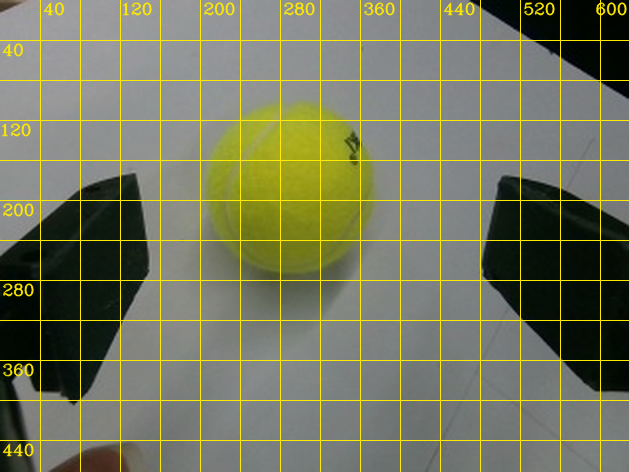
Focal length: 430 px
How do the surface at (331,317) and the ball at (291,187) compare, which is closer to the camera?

The ball at (291,187)

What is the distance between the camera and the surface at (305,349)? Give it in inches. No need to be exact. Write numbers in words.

Seven inches

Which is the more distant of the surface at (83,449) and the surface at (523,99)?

The surface at (523,99)

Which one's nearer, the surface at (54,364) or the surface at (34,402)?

The surface at (54,364)

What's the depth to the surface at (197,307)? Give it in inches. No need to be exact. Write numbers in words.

Seven inches

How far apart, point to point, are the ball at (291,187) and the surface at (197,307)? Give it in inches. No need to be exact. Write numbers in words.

Three inches

